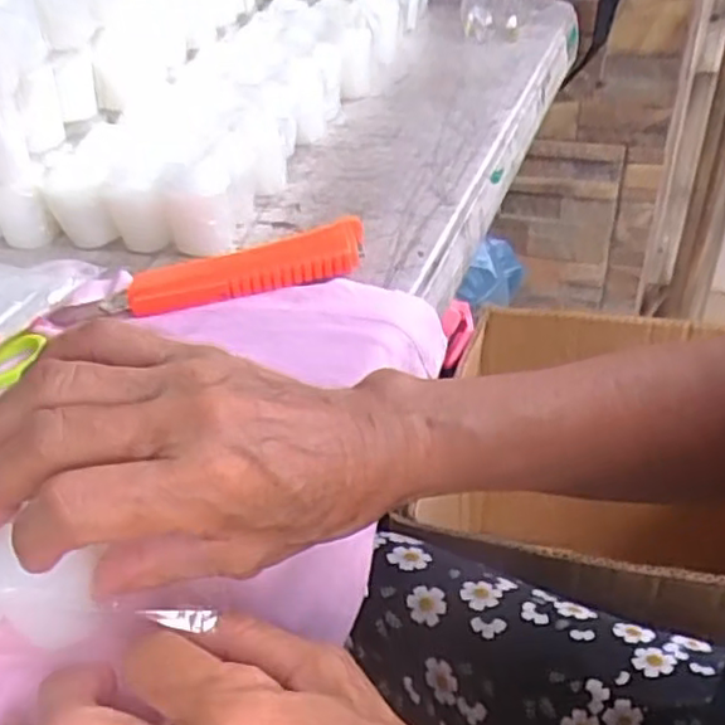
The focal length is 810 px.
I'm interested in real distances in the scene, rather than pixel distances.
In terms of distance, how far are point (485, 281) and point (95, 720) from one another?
57.0 cm

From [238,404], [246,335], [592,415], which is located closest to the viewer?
[238,404]

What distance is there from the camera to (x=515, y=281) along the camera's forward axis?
2.832 feet

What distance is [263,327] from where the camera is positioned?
1.348 feet

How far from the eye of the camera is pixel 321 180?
552 mm

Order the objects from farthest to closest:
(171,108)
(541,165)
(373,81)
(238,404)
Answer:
(541,165), (373,81), (171,108), (238,404)

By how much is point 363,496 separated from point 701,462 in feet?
0.482

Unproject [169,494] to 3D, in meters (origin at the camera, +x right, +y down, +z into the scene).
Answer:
(-0.055, 0.038, 0.228)

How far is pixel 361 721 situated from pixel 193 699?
51 millimetres

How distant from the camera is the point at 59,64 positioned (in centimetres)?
49.8

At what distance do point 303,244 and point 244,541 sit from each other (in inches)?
8.65

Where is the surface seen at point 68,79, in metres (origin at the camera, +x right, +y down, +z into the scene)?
(-0.178, -0.168, 0.508)

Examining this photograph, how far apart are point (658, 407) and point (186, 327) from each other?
23.1cm

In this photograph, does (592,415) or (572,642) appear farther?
(572,642)

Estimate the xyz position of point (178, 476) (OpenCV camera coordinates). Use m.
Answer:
(-0.053, 0.033, 0.230)

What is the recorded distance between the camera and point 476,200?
1.757 feet

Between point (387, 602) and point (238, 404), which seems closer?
point (238, 404)

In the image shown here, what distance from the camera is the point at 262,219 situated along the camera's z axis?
1.682 ft

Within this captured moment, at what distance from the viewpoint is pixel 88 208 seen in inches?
18.80

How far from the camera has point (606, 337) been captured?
0.728 m

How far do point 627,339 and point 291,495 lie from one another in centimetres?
54.3

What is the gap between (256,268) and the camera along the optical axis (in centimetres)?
43.5
